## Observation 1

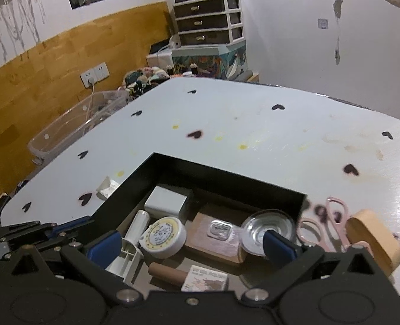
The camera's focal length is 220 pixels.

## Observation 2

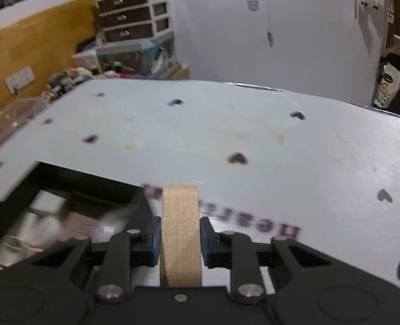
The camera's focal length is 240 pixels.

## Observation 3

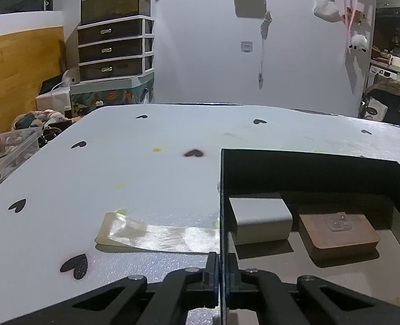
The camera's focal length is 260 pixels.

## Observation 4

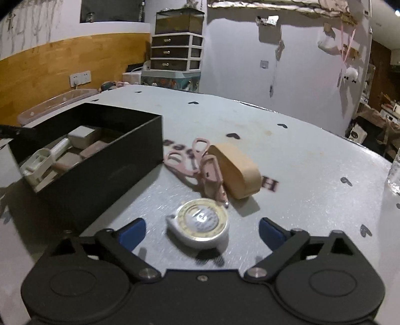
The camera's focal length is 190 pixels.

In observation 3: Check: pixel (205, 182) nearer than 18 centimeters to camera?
No
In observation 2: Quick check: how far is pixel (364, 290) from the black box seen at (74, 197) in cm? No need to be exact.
Approx. 33 centimeters
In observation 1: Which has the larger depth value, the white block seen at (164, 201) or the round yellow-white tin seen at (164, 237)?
The white block
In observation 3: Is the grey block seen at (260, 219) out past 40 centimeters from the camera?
No
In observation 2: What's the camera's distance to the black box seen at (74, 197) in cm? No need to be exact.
Approx. 30 centimeters
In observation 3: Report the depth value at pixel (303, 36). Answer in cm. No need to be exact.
Approx. 112 centimeters
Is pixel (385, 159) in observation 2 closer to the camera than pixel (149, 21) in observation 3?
Yes
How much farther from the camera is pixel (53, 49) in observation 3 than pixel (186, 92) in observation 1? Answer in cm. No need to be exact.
55 centimeters
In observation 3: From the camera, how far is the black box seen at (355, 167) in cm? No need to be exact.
Approx. 23 centimeters
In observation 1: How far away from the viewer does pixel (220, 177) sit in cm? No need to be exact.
Approx. 25 centimeters
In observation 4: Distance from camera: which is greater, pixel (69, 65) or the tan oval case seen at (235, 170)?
Pixel (69, 65)
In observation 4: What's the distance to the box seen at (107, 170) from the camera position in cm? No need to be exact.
Approx. 17 centimeters
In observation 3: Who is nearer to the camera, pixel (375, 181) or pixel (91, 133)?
Pixel (375, 181)
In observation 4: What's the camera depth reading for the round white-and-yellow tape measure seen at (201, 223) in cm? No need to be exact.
Approx. 16 centimeters
